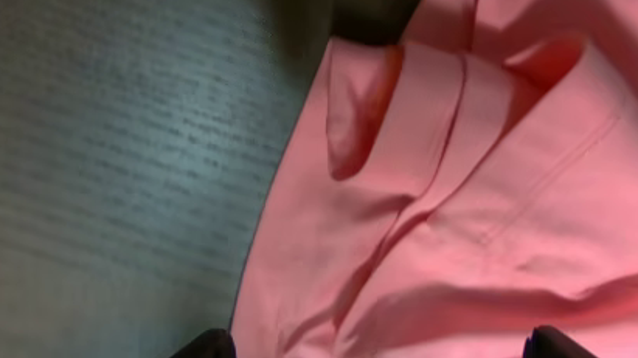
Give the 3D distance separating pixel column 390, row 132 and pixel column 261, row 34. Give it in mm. They're about 46 millimeters apart.
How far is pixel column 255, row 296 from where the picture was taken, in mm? The camera is 190 millimeters from pixel column 255, row 296.
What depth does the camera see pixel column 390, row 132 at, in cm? Somewhere near 14.2 centimeters.
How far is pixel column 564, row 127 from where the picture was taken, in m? Its depth is about 0.128 meters.
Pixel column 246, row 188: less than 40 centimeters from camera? Yes
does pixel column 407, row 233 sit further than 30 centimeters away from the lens No
